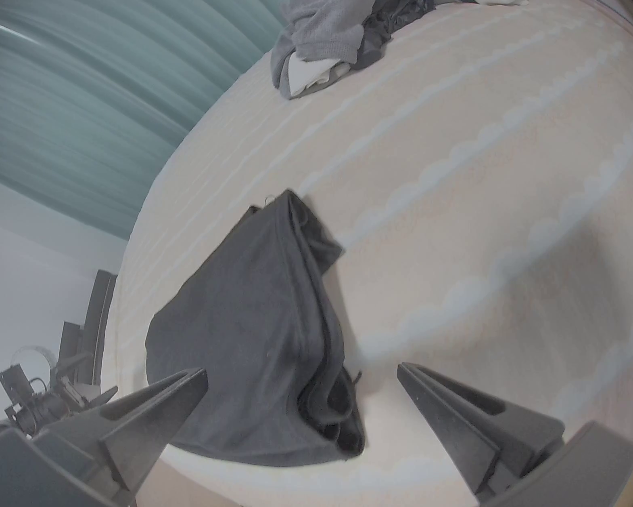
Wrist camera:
Find out if the spot at pixel <201, 215> is farther than 0.6 m from the camera
[A] Yes [B] No
[B] No
How far back from the lens is the spot at pixel <140, 182>?
[A] 0.930 m [B] 1.473 m
[B] 1.473 m
From where this photo was taken, how far away is the spot at pixel <297, 378>?
[A] 0.114 m [B] 0.057 m [C] 0.228 m [D] 0.456 m
[A] 0.114 m
Which is closer to where the photo was taken from, the spot at pixel <248, 179> or the spot at pixel <241, 384>?
[A] the spot at pixel <241, 384> [B] the spot at pixel <248, 179>
[A] the spot at pixel <241, 384>
How long would a straight line from the spot at pixel <417, 236> to the spot at pixel <140, 182> be?
[A] 2.230 m [B] 6.947 m [C] 12.262 m [D] 3.936 m
[A] 2.230 m
What's the distance to the spot at pixel <417, 236> from the camera position?
[A] 0.250 m [B] 0.124 m [C] 0.505 m
[B] 0.124 m
